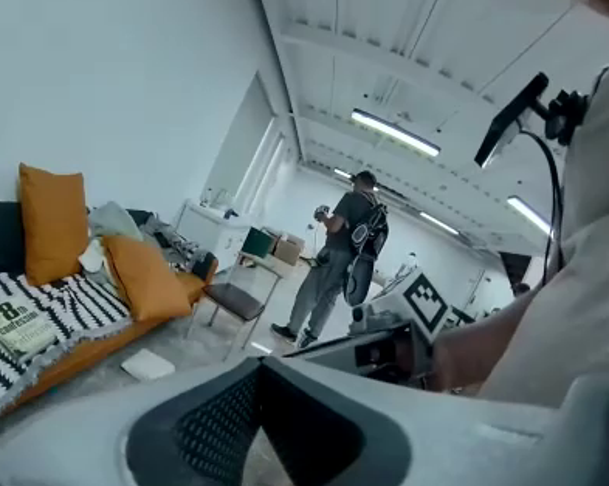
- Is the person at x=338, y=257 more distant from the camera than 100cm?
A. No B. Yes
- B.
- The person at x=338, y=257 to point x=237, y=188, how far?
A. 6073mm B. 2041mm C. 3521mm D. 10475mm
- B.
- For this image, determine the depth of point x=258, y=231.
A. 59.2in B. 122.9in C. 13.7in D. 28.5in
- B.
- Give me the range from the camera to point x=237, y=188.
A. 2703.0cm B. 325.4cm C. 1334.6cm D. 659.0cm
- B.
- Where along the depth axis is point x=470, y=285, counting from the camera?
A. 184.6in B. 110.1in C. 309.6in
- A.
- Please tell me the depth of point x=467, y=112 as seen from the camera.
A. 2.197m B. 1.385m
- A.
